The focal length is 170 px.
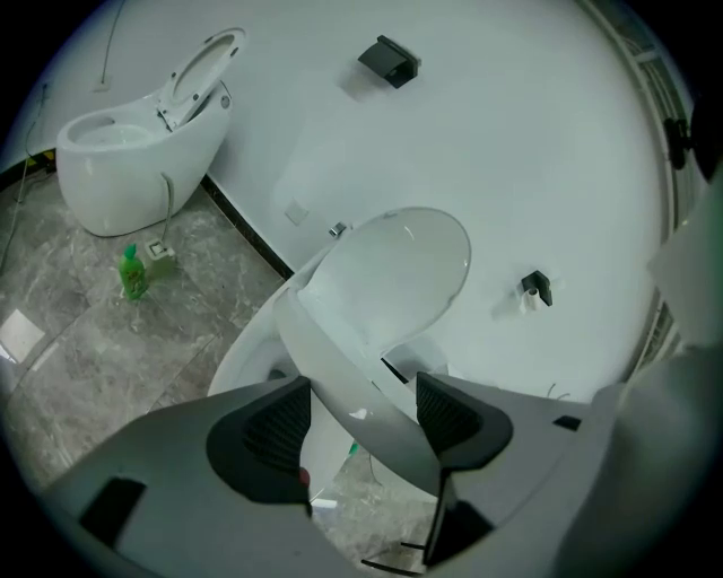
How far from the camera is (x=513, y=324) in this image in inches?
29.94

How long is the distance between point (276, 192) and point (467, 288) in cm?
100.0

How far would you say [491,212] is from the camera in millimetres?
544

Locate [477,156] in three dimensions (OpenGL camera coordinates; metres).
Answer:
(0.415, 0.490, -0.455)

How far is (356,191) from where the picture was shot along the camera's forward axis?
2.049 feet

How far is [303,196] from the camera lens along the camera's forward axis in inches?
26.51

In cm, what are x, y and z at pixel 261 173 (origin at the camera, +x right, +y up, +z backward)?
(-48.0, 55.5, -64.1)

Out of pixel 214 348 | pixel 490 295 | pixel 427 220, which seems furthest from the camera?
pixel 490 295

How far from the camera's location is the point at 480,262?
656 mm

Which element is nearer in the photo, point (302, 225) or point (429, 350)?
point (302, 225)

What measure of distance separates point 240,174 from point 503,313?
1539 mm

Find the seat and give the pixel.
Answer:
(351, 374)

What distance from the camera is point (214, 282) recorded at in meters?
0.60

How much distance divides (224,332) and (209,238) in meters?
0.49

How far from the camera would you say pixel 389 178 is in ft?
1.89

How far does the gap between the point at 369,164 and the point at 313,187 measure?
0.26m

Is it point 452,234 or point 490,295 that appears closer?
point 452,234

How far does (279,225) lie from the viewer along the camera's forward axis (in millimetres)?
763
